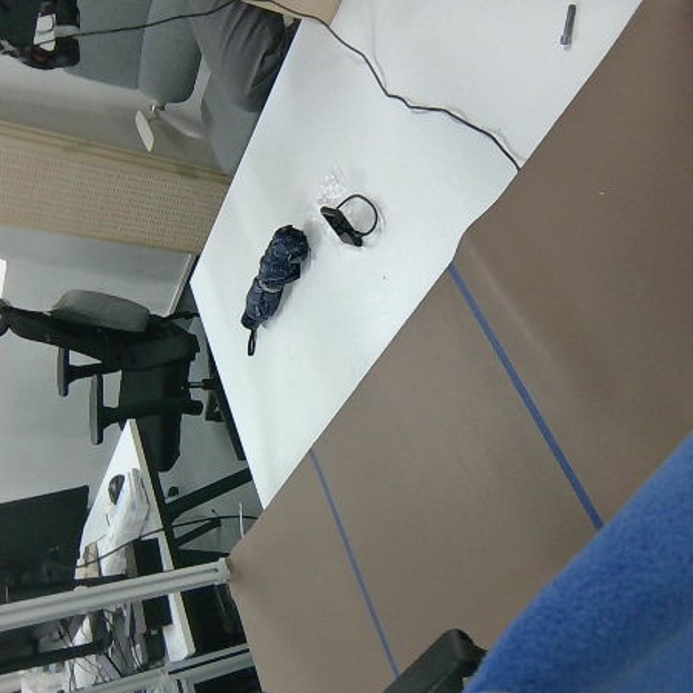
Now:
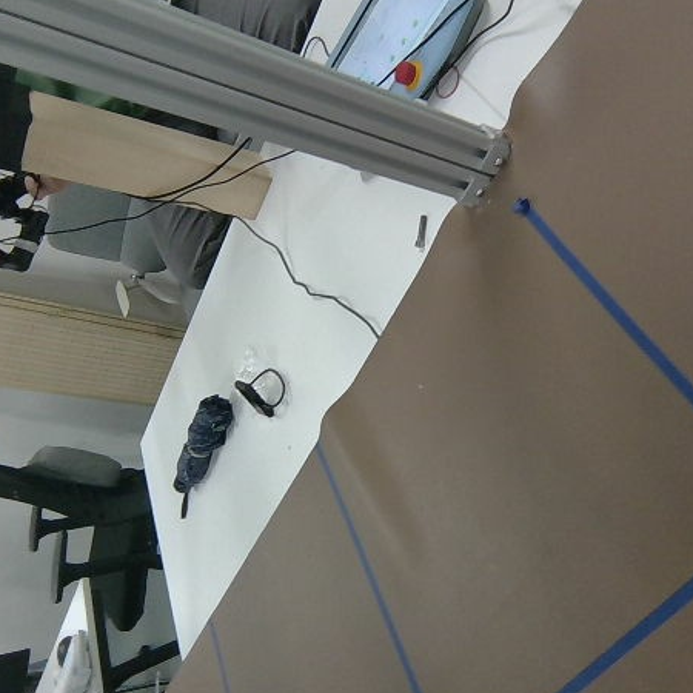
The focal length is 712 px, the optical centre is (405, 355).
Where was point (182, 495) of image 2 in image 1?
[249, 331]
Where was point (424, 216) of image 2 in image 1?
[572, 6]
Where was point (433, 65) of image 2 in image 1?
out of view
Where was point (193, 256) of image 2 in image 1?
[249, 71]
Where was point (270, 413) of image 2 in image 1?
[359, 242]
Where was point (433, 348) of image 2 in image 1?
[623, 148]
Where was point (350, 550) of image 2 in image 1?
[498, 375]
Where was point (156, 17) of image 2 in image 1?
out of view
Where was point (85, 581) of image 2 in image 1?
[132, 422]
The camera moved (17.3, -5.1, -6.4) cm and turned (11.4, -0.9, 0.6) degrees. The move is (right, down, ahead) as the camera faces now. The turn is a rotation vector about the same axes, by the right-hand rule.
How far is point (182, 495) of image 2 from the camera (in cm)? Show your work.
Match in image 1: (249, 331)
Lens distortion: small
Corrected for the turn = (249, 331) rotated by (-11.4, 0.9, -0.6) degrees = (259, 475)
Parallax in x = 259 - 182 = 77 px
Pixels from centre = 259 - 405 = -146 px
Depth = (focal length · move right - pixels from centre · move ahead) / parallax = (712 · 17.3 - (-146) · (-6.4)) / 77 = (12317.6 - 934.4) / 77 = 11383.2 / 77 = 147.8 cm
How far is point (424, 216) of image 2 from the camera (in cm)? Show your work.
Match in image 1: (572, 6)
Lens distortion: small
Corrected for the turn = (572, 6) rotated by (-11.4, 0.9, -0.6) degrees = (569, 166)
Parallax in x = 569 - 424 = 145 px
Pixels from centre = 569 - 405 = 164 px
Depth = (focal length · move right - pixels from centre · move ahead) / parallax = (712 · 17.3 - 164 · (-6.4)) / 145 = (12317.6 - (-1049.6)) / 145 = 13367.2 / 145 = 92.2 cm
